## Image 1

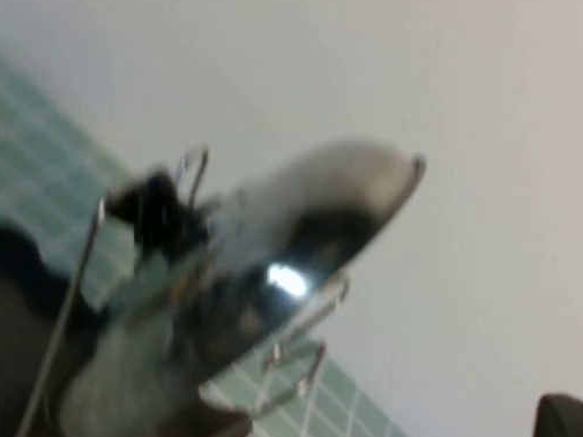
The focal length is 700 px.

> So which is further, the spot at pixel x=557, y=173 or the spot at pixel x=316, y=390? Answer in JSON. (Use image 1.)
{"estimate": "spot at pixel x=316, y=390"}
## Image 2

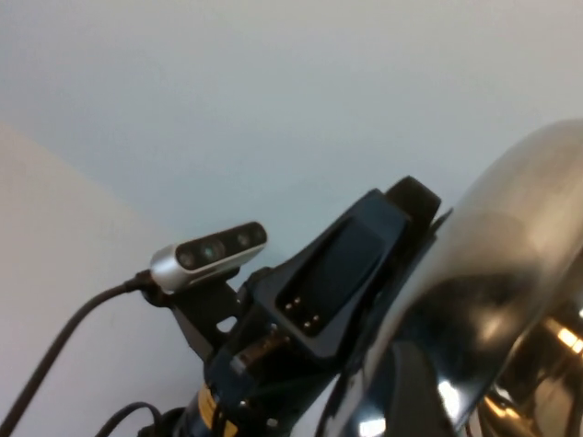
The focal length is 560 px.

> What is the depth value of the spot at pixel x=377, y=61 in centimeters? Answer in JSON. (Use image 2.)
{"estimate_cm": 61.6}
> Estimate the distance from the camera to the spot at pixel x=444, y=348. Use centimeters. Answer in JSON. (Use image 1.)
{"estimate_cm": 67.6}
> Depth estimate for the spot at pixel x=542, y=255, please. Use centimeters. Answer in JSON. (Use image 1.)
{"estimate_cm": 59.6}
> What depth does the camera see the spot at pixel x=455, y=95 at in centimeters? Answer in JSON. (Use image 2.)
{"estimate_cm": 60.5}
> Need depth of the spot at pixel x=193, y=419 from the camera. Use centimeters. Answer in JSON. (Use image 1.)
{"estimate_cm": 51.4}
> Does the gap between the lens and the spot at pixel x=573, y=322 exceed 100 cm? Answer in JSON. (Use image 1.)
{"estimate": false}
